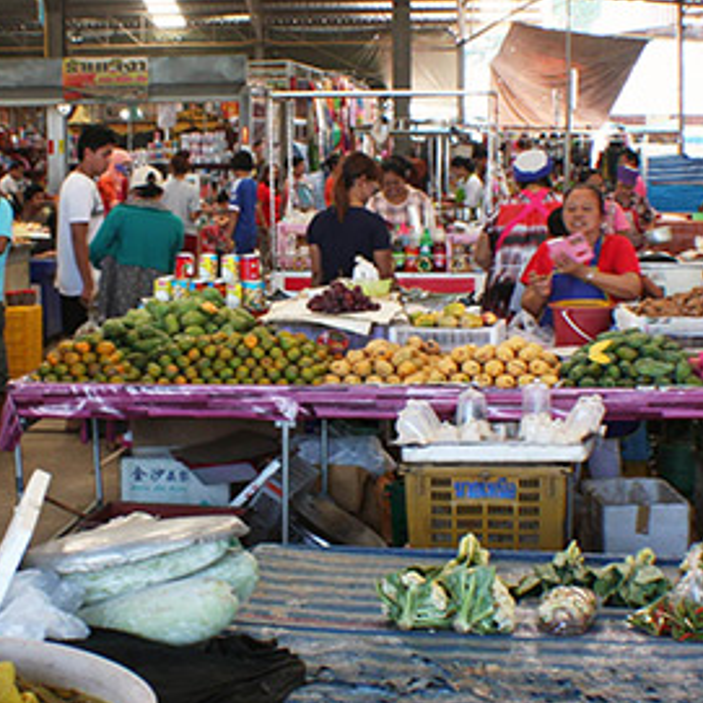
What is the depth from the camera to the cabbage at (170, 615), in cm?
310.0
